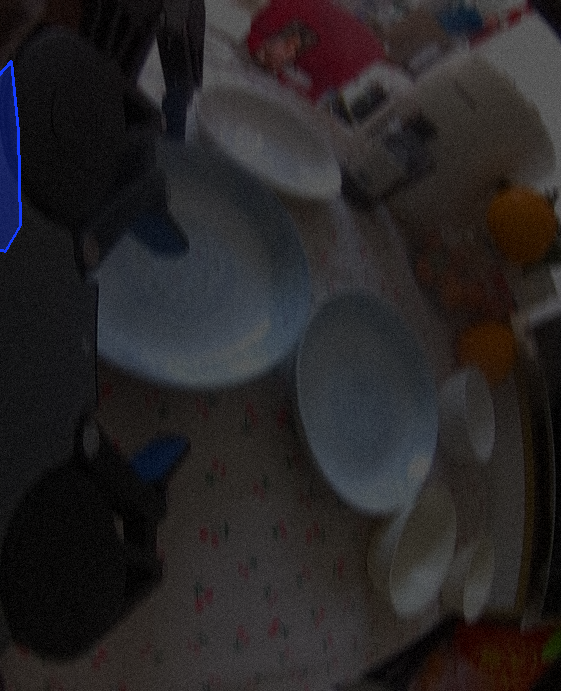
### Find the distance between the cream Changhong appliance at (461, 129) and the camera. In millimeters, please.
294

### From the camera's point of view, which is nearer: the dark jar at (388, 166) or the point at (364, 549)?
point at (364, 549)

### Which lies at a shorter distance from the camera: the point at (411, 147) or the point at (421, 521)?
point at (421, 521)

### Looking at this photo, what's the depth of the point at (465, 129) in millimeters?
290

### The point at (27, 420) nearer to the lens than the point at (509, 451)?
Yes.

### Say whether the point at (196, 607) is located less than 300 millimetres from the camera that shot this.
Yes.

